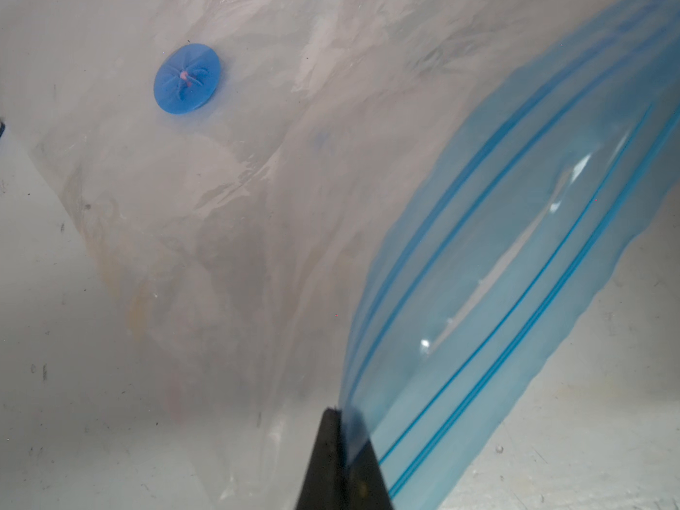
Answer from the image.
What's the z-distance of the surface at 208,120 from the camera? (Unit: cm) roughly 23.1 cm
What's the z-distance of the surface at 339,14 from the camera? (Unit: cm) roughly 22.3 cm
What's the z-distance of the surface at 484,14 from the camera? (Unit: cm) roughly 20.0 cm
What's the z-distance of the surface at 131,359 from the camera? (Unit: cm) roughly 21.3 cm
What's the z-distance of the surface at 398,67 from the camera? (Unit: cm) roughly 20.7 cm
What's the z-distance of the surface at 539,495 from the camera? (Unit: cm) roughly 15.7 cm
